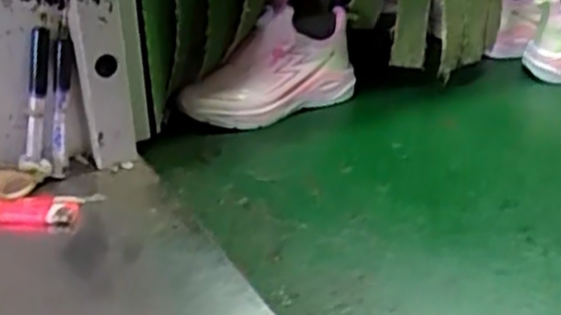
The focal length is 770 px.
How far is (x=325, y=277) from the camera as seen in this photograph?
2.085ft

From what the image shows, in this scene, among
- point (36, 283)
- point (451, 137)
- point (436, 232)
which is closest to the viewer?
point (36, 283)

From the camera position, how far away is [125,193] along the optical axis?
29.07 inches

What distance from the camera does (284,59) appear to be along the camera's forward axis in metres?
0.883

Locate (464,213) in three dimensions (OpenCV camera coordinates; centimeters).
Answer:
(17.2, 5.2, 72.8)

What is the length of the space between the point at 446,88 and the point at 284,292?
1.520ft

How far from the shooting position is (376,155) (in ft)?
2.694

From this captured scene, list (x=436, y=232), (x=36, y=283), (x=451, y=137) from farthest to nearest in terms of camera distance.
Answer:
(x=451, y=137)
(x=436, y=232)
(x=36, y=283)

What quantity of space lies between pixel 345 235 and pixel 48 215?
26.4 cm

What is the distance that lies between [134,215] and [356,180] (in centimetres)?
22.5

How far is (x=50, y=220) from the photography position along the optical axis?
674 millimetres

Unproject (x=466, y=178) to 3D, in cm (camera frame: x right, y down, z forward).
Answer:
(18.9, 2.1, 79.2)

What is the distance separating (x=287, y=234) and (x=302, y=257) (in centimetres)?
5.0

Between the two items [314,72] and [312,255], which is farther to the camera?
[314,72]

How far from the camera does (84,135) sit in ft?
2.457

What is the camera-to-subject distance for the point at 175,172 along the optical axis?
799 millimetres

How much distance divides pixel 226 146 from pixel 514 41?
0.479m

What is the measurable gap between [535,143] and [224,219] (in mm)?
392

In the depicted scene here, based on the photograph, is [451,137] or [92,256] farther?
[451,137]

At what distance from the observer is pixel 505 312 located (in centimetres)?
60.2

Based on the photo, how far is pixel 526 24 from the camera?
3.589 ft

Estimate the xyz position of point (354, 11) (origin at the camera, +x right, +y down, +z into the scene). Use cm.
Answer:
(9.3, -18.4, 98.1)

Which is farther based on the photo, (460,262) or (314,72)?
(314,72)
